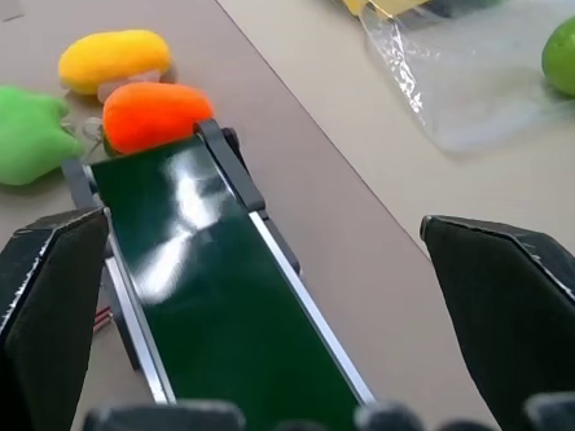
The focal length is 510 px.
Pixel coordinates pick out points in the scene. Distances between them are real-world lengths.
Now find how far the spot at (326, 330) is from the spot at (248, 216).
Around 8.5 centimeters, point to point.
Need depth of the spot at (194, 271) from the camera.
About 27.9 centimeters.
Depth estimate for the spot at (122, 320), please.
Depth: 25.6 centimeters.
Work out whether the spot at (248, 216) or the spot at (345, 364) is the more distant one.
That would be the spot at (248, 216).
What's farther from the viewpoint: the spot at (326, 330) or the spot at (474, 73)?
The more distant is the spot at (474, 73).
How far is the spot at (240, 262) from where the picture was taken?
Its depth is about 28.7 centimeters.
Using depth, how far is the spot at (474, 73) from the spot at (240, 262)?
Around 36.9 centimeters, point to point.
